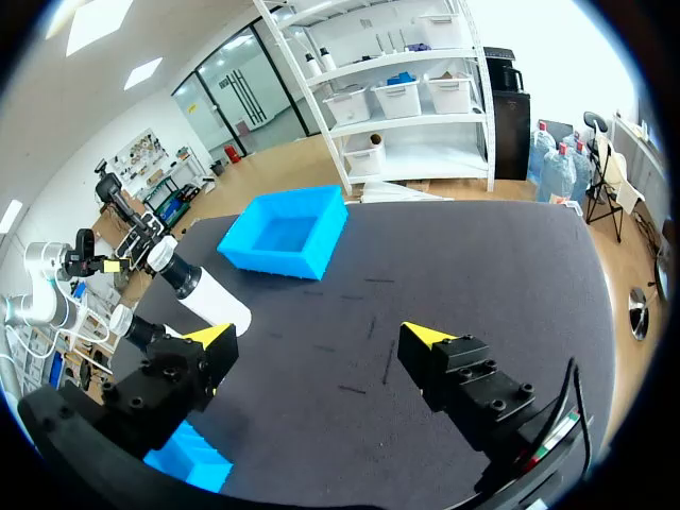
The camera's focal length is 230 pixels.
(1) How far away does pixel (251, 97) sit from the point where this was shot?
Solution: 3097 millimetres
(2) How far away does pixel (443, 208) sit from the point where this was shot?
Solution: 363 millimetres
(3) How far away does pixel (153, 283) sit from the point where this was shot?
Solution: 623 millimetres
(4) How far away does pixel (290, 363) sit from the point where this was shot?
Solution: 285 millimetres
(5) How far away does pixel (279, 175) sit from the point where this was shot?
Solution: 2763 millimetres
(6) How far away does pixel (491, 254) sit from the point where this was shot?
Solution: 271 millimetres
